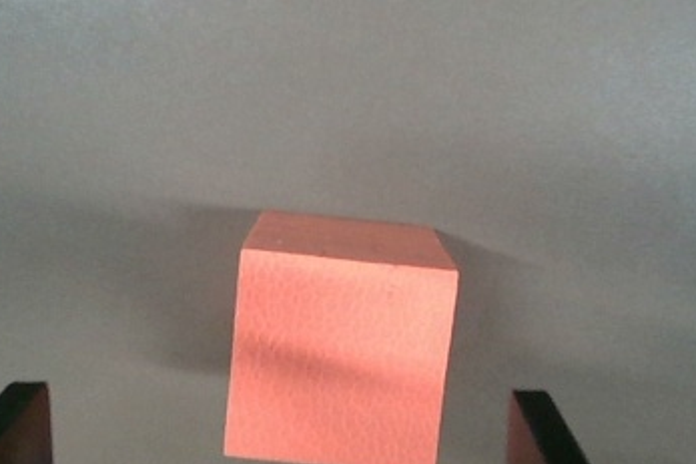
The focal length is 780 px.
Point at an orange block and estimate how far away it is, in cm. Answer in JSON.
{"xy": [348, 302], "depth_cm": 21.2}
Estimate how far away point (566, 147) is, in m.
0.27
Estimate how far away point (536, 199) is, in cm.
27.0
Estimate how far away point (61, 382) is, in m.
0.28
